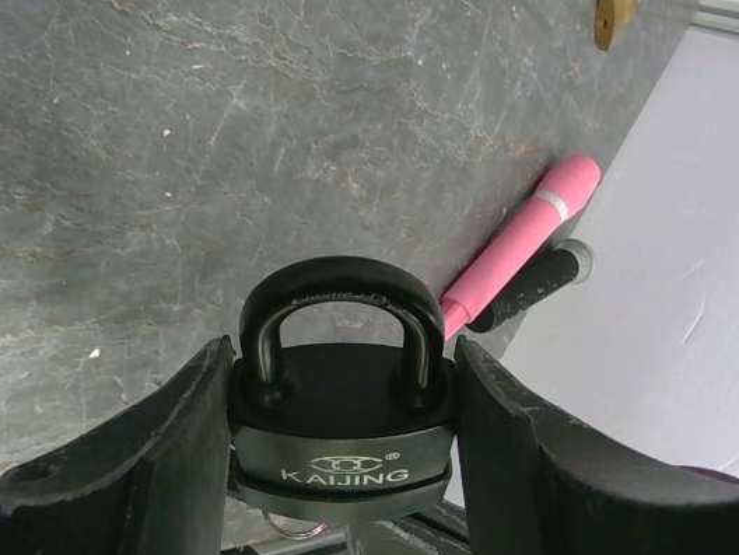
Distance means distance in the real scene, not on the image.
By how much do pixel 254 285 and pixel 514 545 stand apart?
0.778ft

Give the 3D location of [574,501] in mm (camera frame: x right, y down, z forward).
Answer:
(23, 25, 68)

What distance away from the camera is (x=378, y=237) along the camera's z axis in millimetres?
389

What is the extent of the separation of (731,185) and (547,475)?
0.78 meters

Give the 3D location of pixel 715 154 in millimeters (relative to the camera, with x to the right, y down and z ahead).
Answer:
(420, -148, 740)

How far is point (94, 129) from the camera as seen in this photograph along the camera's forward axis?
0.683ft

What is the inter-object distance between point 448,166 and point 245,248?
0.18 metres

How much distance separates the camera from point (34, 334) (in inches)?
8.82

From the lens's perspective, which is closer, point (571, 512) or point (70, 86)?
point (571, 512)

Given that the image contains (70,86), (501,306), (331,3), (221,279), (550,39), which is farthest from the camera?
(501,306)

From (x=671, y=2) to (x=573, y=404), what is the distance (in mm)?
461

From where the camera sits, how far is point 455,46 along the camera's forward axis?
36.2 centimetres

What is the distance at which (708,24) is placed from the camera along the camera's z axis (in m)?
0.77

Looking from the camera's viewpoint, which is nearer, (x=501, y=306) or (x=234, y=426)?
(x=234, y=426)

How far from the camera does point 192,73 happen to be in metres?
0.23

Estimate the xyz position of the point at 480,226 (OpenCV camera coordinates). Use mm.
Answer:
(93, -42, 509)

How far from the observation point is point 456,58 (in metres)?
0.37

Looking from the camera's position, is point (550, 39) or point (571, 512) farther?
point (550, 39)

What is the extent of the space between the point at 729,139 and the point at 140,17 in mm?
745

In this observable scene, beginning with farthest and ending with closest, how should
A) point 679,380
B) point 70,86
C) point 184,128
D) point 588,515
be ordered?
point 679,380, point 184,128, point 70,86, point 588,515

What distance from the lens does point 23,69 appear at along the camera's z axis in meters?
0.18

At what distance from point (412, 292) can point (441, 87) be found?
0.27 meters

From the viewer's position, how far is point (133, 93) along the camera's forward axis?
0.21m
